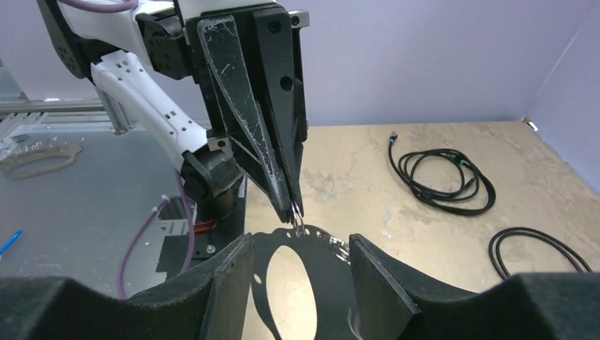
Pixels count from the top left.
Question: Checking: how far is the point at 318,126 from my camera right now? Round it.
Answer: 79 cm

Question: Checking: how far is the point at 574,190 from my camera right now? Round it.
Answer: 63 cm

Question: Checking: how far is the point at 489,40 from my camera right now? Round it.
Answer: 68 cm

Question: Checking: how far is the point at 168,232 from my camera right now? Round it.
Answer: 52 cm

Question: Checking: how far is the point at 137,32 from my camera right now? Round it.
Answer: 32 cm

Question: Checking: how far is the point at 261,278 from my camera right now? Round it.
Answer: 47 cm

